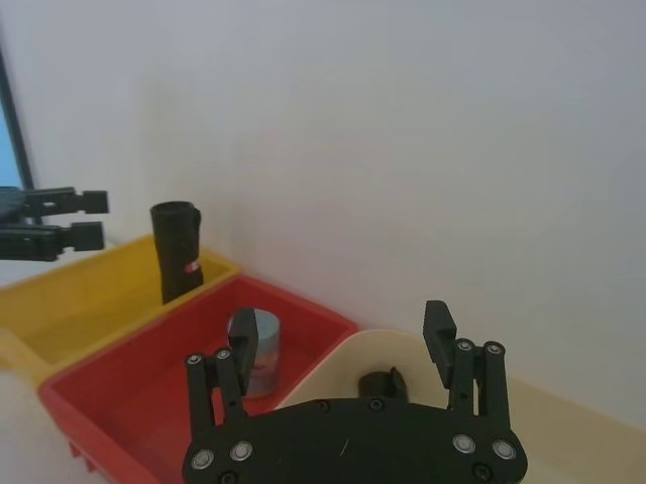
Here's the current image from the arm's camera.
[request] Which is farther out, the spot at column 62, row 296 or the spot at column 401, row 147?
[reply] the spot at column 62, row 296
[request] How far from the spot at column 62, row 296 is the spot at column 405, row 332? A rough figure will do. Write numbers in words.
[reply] forty-two centimetres
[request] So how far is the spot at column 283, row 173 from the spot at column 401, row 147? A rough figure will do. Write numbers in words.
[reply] fourteen centimetres
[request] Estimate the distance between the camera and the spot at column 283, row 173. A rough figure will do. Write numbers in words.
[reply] forty-five centimetres
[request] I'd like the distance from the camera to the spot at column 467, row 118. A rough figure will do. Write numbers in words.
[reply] thirty-two centimetres
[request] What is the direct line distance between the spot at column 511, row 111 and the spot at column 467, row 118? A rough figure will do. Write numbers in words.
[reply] three centimetres
